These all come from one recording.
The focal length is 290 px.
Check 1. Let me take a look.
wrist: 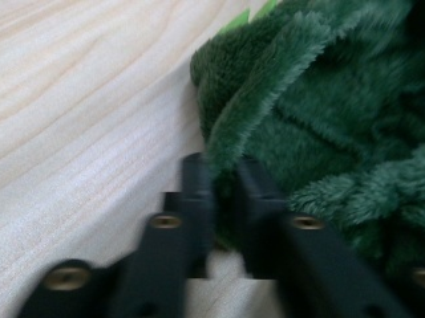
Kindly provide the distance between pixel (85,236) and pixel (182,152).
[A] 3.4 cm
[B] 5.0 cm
B
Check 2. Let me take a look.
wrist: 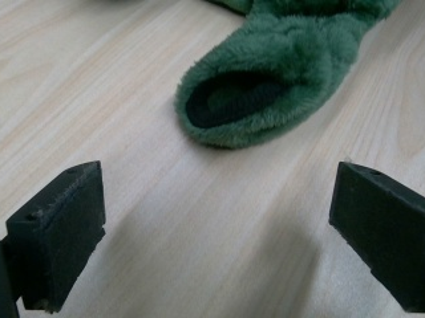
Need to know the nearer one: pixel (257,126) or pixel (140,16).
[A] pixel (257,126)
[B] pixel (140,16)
A
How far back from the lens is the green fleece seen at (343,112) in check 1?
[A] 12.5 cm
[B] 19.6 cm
A
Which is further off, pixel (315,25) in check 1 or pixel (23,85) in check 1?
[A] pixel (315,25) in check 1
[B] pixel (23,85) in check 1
B
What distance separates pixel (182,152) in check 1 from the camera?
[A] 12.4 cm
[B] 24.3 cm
A
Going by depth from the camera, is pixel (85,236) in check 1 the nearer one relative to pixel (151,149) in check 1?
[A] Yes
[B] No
A
